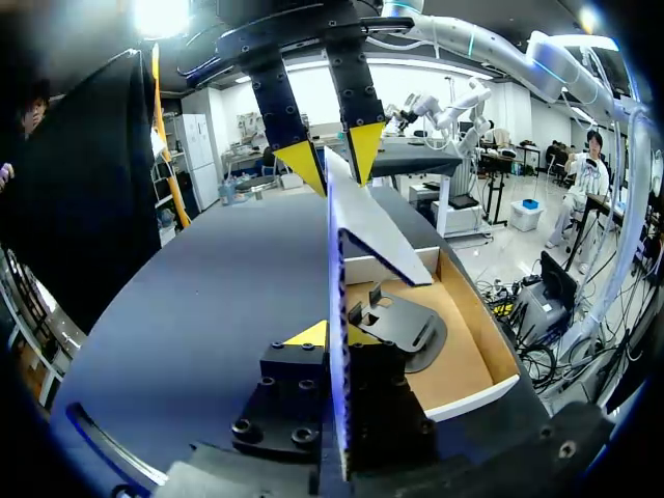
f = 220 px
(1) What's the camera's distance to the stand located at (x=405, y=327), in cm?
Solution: 19cm
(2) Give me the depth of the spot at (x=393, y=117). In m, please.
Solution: 1.83m
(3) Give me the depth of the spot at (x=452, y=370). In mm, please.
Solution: 152mm
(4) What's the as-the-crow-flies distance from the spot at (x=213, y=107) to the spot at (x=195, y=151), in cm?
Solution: 127cm
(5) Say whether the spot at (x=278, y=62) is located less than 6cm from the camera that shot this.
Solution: No
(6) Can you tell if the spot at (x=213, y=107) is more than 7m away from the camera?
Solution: No
